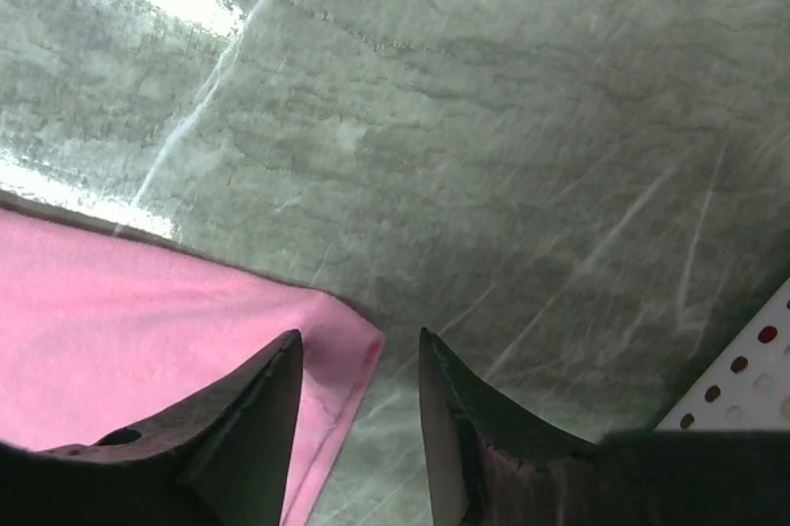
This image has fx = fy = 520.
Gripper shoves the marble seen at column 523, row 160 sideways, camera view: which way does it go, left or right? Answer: Right.
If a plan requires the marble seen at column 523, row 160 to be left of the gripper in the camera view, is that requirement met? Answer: No.
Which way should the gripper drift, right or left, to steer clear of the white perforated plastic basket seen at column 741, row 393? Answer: Left.
